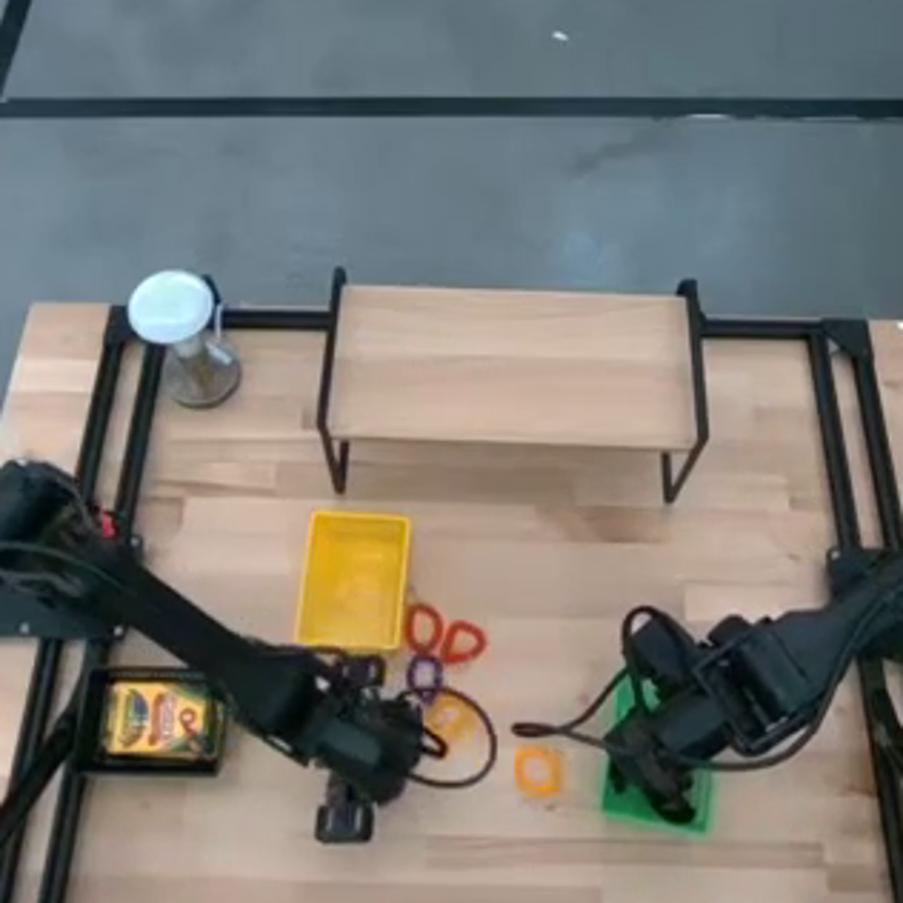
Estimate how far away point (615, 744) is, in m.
0.806
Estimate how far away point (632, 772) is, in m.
0.803
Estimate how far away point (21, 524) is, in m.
0.681
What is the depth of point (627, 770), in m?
0.805
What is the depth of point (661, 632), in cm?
82.7
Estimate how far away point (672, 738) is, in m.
0.691
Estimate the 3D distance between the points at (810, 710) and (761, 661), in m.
0.048
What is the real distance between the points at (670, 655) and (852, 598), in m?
0.193
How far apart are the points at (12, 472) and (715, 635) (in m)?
0.624
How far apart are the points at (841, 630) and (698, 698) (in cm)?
12.5
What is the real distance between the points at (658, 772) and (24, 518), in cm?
52.5
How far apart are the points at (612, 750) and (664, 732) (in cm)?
12.6
